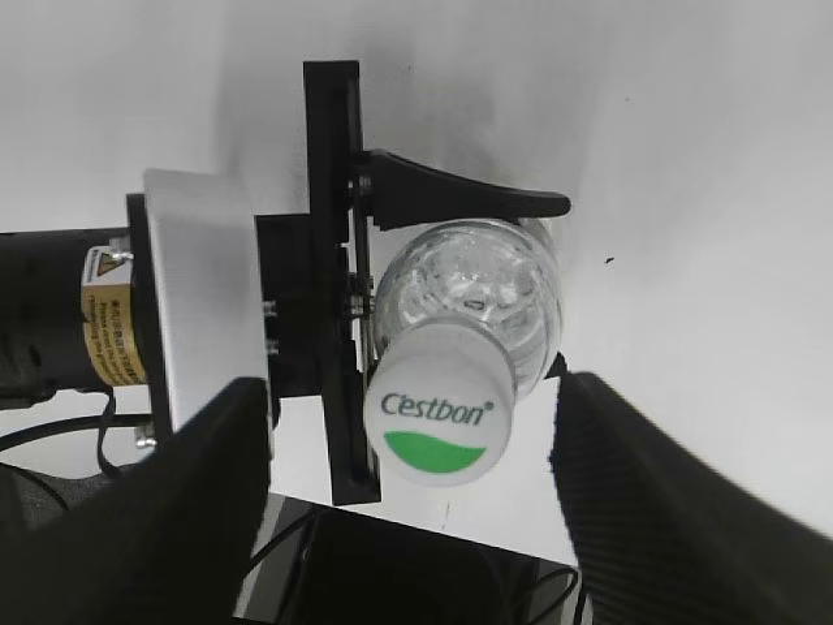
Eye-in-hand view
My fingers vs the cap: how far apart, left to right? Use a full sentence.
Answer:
The lateral shift required before the jaws line up with the cap is 6 mm right.
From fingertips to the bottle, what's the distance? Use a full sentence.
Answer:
The bottle lies roughly 34 mm from the fingertips.
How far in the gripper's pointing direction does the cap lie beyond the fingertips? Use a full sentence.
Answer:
The along-axis distance from the fingertips to the cap works out to 11 mm.
